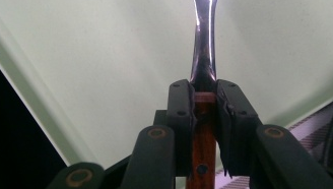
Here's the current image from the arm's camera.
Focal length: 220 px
### Estimate depth: the spot at (200,60).
A. 3.0 cm
B. 5.2 cm
C. 9.0 cm
C.

### How far back from the lens is the fork at (204,39)?
A. 4.2 cm
B. 8.7 cm
C. 6.1 cm
D. 2.9 cm
B.

### Given the spot at (260,0) and the spot at (58,87), return the one closer to the camera.
A. the spot at (58,87)
B. the spot at (260,0)
B.

### Estimate the distance between the camera and the spot at (176,53).
A. 28.9 cm
B. 17.7 cm
B.

### At what distance from the camera does the spot at (179,141) appear?
A. 15.9 cm
B. 7.4 cm
B.

### How far away from the viewer does the spot at (160,70) sit?
A. 7.4 cm
B. 11.5 cm
C. 18.0 cm
C.

### Checking: how far is the spot at (245,5) from my camera right now?
A. 8.7 cm
B. 16.5 cm
B.

